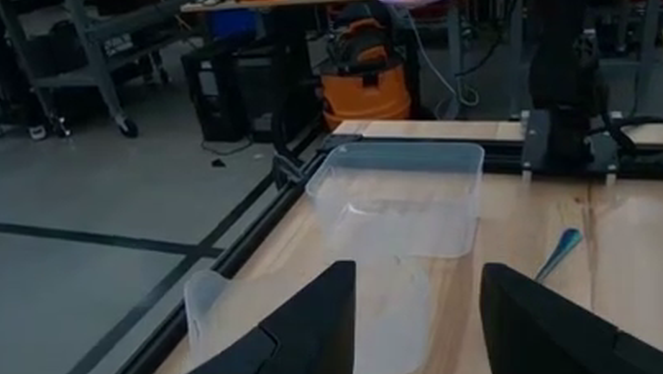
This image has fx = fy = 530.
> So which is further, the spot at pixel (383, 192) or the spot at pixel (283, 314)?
The spot at pixel (383, 192).
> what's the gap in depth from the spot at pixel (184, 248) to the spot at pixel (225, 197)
0.37 metres.
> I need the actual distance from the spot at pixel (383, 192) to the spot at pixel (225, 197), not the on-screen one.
2.05 metres.
